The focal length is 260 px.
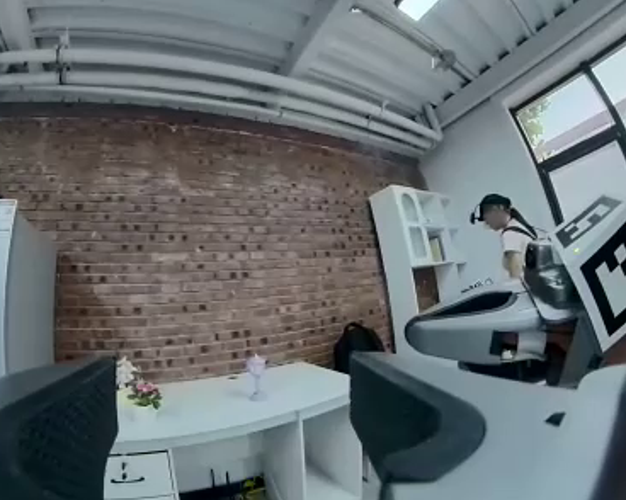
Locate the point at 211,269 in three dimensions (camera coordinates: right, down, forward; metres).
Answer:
(-0.601, 0.125, 1.465)

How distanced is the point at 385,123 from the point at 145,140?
215.4cm

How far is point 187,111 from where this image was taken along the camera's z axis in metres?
1.587

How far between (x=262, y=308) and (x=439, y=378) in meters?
1.612

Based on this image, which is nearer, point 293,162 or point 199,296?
point 199,296

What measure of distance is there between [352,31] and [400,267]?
6.175 feet

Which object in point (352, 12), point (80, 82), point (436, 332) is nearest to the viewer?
point (436, 332)

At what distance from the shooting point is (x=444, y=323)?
19.5 cm

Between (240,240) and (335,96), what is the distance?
1321mm

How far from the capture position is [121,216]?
120.7 centimetres

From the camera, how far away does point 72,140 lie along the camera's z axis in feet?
3.541

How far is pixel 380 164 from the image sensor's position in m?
2.694

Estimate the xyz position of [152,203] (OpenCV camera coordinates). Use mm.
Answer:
(-952, -279, 1327)

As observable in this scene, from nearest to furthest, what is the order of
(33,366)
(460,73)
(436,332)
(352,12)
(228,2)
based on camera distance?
(436,332)
(33,366)
(228,2)
(352,12)
(460,73)

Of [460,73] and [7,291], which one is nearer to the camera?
[7,291]

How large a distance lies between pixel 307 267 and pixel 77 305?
1.473 meters

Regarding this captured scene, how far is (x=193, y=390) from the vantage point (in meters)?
1.113

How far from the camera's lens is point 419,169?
316.1 centimetres

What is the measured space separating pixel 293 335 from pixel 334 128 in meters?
1.767

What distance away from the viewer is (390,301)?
2.201m

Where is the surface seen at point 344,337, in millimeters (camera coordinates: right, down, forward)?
(208, 549, 1634)

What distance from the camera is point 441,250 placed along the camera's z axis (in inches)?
99.72

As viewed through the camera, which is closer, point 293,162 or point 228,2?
point 228,2
